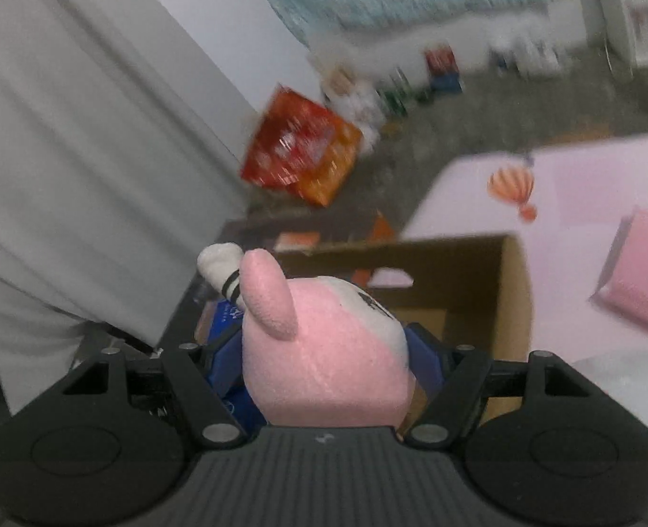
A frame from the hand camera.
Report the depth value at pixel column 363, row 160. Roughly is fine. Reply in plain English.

The depth of pixel column 363, row 160 is 151 centimeters.

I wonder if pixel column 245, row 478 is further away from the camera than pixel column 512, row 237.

No

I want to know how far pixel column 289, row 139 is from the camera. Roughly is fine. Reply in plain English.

Pixel column 289, row 139 is at a depth of 135 centimeters.

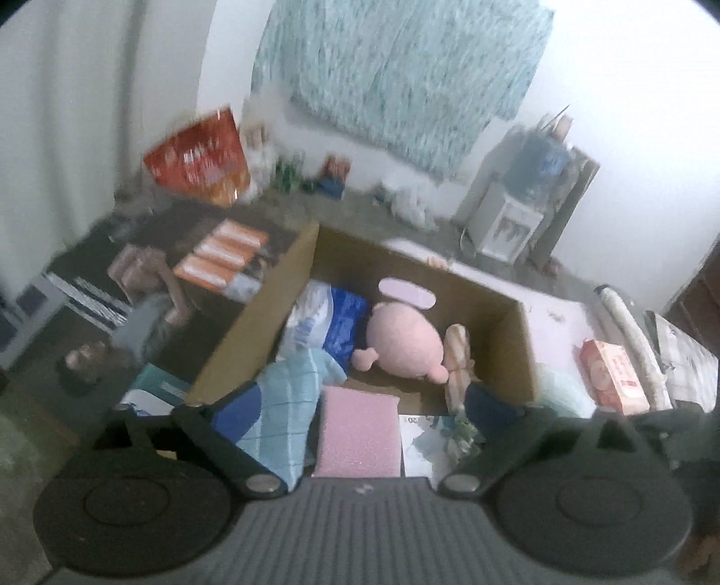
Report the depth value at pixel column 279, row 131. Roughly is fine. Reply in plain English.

The depth of pixel column 279, row 131 is 161 centimeters.

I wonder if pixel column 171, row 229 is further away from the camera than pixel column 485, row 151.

No

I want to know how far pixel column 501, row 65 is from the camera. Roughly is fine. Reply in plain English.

Pixel column 501, row 65 is at a depth of 127 centimeters.

